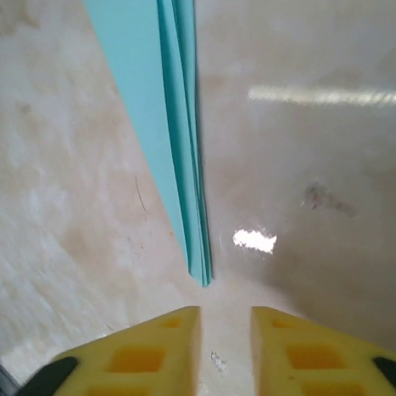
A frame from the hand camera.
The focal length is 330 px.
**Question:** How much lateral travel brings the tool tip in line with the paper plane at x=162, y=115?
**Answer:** left 2.1 cm

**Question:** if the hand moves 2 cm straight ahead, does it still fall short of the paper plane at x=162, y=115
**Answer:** yep

